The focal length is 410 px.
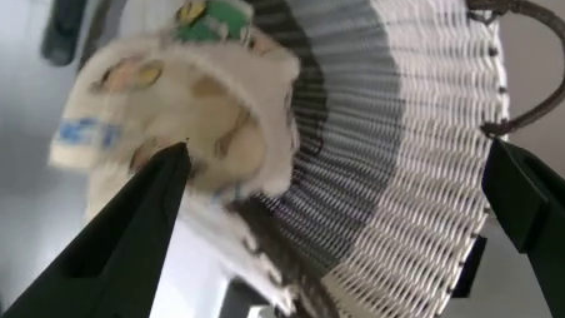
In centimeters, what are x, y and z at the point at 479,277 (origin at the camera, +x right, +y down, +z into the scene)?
(60.2, 36.1, 119.3)

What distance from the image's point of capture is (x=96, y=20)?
1.939ft

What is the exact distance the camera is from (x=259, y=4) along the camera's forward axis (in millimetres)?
589

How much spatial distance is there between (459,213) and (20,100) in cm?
59.7

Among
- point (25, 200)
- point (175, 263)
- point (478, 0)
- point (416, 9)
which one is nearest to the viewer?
point (478, 0)

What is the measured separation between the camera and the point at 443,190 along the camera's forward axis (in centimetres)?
48.5

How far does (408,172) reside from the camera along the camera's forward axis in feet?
1.750

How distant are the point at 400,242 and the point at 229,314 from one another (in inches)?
17.64

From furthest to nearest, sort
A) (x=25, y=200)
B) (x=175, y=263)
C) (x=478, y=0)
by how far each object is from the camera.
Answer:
1. (x=175, y=263)
2. (x=25, y=200)
3. (x=478, y=0)

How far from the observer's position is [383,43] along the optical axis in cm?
50.2

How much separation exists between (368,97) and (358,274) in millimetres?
248

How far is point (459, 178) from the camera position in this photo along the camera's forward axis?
1.536 feet

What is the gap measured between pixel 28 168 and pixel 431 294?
577 mm

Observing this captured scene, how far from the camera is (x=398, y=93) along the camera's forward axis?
0.531 metres

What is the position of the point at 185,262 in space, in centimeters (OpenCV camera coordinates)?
(-18.3, 19.7, 78.2)

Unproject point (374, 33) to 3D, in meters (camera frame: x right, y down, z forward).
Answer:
(0.115, -0.157, 0.501)

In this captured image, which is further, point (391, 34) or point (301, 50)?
point (301, 50)

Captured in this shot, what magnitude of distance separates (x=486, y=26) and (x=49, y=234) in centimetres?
66.1

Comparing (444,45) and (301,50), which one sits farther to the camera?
(301,50)

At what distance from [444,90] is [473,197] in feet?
0.419

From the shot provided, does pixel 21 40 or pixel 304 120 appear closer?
pixel 21 40

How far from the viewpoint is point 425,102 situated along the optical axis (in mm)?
499

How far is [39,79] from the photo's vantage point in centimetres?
58.2
